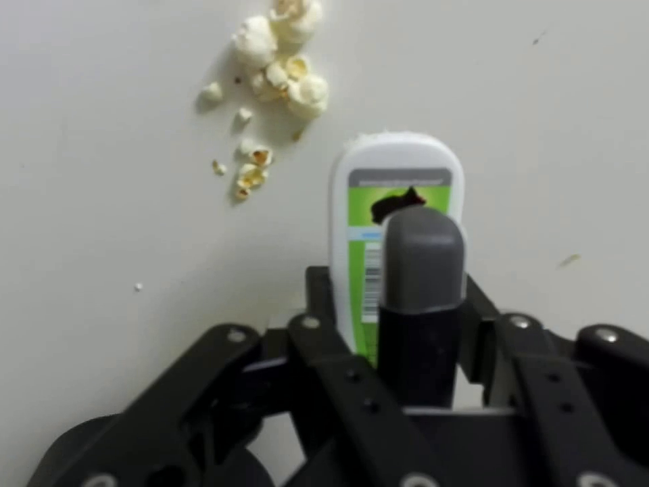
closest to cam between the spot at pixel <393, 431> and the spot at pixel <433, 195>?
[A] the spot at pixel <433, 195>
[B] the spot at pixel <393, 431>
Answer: B
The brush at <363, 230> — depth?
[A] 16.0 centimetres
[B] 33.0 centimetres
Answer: A
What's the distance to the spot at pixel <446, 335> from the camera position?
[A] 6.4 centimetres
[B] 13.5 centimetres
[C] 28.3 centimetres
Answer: B
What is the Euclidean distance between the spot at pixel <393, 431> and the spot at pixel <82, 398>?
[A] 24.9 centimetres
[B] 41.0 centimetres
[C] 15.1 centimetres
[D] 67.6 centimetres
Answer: A
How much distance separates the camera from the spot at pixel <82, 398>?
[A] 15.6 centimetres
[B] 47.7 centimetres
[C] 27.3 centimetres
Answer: C
